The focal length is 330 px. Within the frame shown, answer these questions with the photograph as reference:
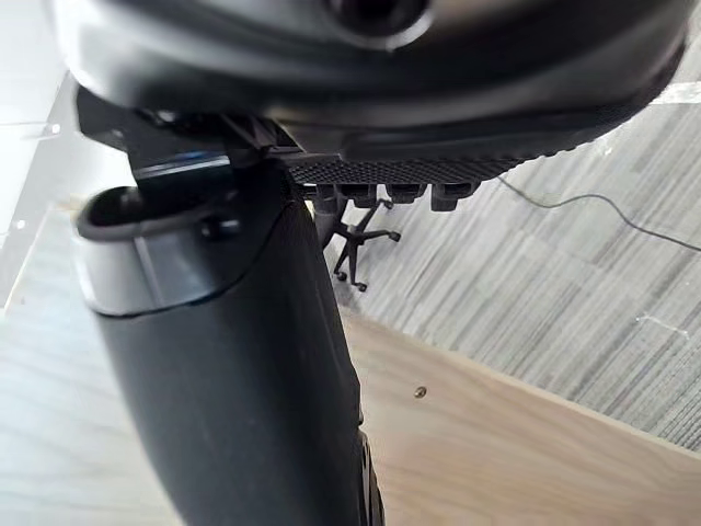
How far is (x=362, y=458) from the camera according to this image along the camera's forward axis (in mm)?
79

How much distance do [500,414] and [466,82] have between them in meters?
0.266

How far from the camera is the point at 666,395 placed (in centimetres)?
64.5

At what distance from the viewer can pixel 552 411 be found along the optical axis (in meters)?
0.272

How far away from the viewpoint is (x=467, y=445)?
25.0cm

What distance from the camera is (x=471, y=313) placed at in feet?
3.796

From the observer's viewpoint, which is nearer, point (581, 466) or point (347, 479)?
point (347, 479)

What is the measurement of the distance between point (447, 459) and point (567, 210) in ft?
3.289

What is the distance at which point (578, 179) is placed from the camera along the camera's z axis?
102.3 cm

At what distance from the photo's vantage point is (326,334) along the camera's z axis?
0.063 metres

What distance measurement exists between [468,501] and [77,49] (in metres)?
0.339

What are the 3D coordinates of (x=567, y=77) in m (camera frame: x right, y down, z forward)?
(0.028, -0.026, 0.044)

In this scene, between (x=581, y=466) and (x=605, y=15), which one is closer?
(x=605, y=15)

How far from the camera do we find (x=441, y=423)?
0.236 metres

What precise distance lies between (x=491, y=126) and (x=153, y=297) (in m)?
0.054

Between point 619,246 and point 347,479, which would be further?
point 619,246

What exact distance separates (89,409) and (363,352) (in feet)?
0.462

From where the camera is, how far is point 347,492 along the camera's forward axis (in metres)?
0.064

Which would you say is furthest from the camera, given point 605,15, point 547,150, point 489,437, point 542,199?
point 542,199

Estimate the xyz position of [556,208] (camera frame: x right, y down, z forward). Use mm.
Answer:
(629, -194, 1046)

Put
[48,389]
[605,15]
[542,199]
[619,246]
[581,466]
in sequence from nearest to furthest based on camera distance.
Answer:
[605,15], [48,389], [581,466], [619,246], [542,199]

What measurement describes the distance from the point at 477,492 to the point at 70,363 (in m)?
0.293

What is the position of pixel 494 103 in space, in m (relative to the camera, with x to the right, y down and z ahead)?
(0.019, -0.023, 0.047)
